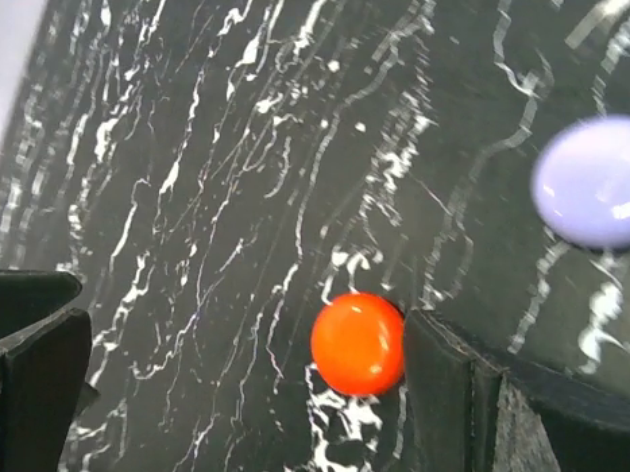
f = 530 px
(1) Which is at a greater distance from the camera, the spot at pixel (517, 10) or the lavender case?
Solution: The spot at pixel (517, 10) is the farther one.
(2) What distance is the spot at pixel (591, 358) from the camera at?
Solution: The depth is 20.8 centimetres.
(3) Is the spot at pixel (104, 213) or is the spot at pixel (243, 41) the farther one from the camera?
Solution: The spot at pixel (104, 213).
